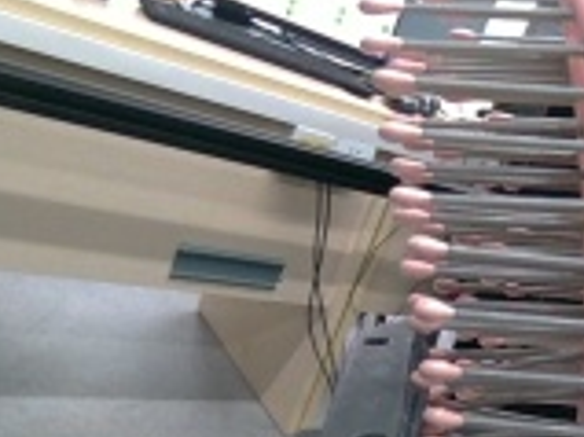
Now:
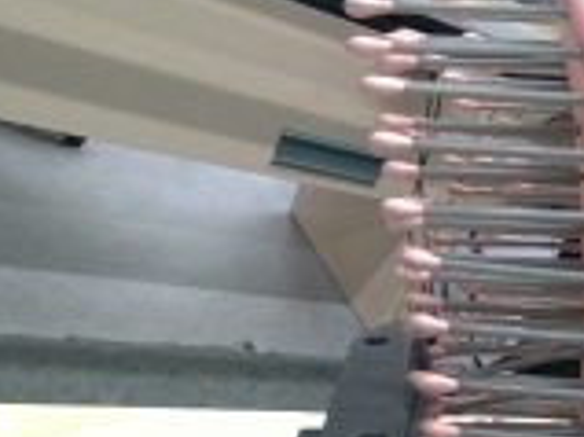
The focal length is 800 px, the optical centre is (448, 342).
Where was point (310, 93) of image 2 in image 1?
[203, 210]
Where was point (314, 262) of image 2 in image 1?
[222, 360]
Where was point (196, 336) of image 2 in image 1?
out of view
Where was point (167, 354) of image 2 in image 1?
out of view
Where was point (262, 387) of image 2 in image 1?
out of view
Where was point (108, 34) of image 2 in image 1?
out of view
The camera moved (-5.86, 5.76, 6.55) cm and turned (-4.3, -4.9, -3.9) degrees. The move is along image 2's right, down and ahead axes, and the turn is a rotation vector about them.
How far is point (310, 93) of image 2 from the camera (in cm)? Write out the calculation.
In image 1: (203, 210)
Lens distortion: small
Corrected for the turn = (203, 210) rotated by (4.3, 4.9, 3.9) degrees = (284, 137)
Shift in y = 137 − 93 = 44 px
Pixels from centre = 137 − 342 = -205 px
Depth = (focal length × move down − pixels from centre × move ahead) ÷ shift = (800 × 5.76 − (-205) × 6.55) ÷ 44 = (4608 − (-1342.75)) ÷ 44 = 5950.75 ÷ 44 = 135.2 cm
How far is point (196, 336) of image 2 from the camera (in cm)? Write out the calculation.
In image 1: out of view, so can't triangulate
Depth ≈ 148.9 cm
